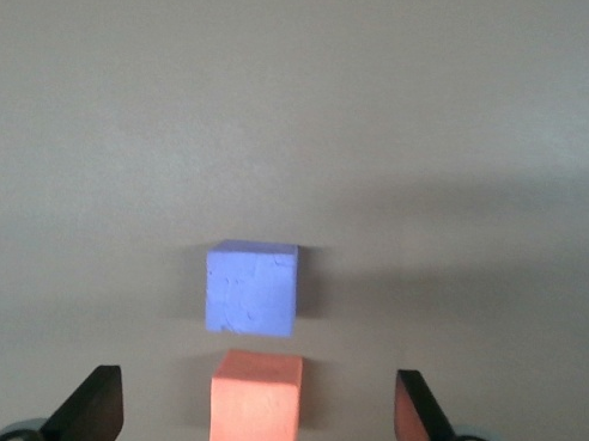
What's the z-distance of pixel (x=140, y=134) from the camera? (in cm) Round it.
about 38cm

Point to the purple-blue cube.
(x=252, y=288)

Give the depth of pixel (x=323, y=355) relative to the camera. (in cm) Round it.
about 39cm

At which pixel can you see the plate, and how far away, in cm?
There isn't a plate in this view.

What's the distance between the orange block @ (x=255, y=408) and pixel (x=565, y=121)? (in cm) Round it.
about 32cm

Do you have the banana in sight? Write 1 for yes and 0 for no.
0

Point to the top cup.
I can't find the top cup in this picture.

